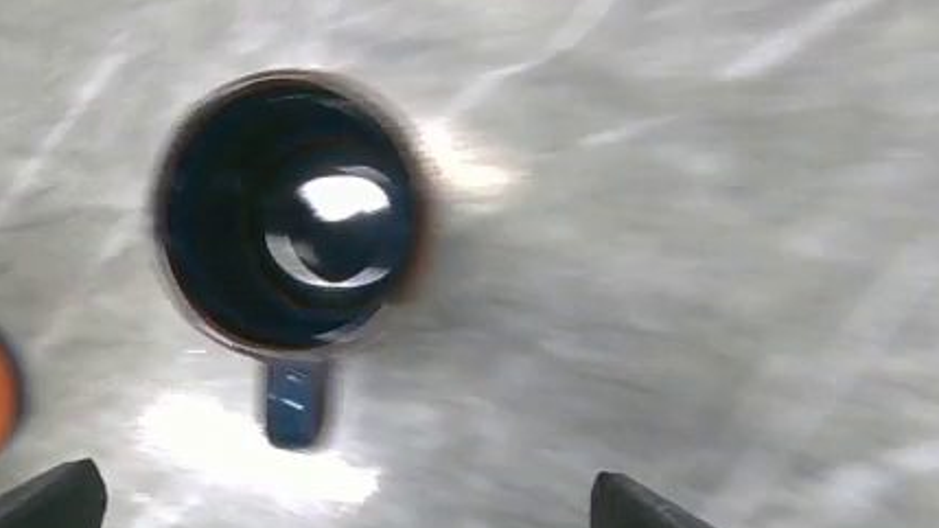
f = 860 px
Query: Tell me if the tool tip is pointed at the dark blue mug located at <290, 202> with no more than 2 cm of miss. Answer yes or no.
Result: No
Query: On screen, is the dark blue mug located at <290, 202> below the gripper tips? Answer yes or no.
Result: No.
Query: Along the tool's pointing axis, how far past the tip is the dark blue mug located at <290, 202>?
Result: It's 0.130 m.
